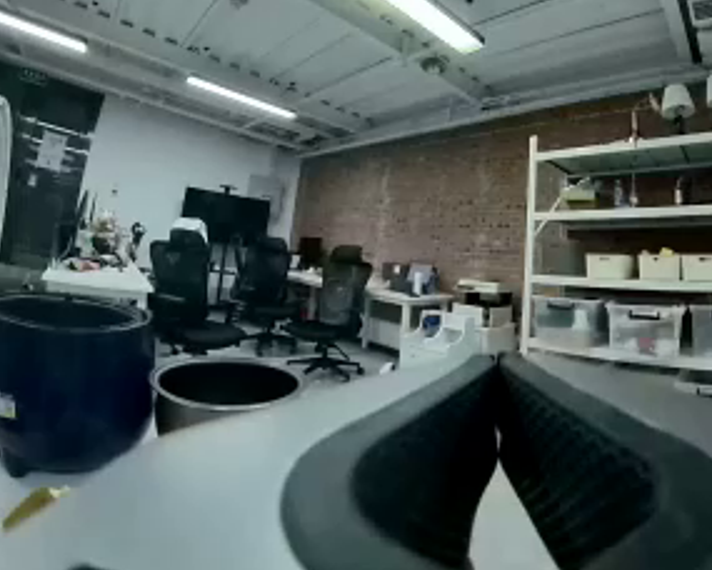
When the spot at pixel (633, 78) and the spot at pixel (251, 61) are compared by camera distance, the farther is the spot at pixel (251, 61).
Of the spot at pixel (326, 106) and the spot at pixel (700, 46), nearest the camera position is the spot at pixel (700, 46).
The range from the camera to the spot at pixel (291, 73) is 12 feet.
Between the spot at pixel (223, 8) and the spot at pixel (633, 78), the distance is 11 feet.
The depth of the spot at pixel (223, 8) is 9 feet.
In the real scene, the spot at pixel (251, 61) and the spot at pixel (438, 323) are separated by 11 feet, point to point.
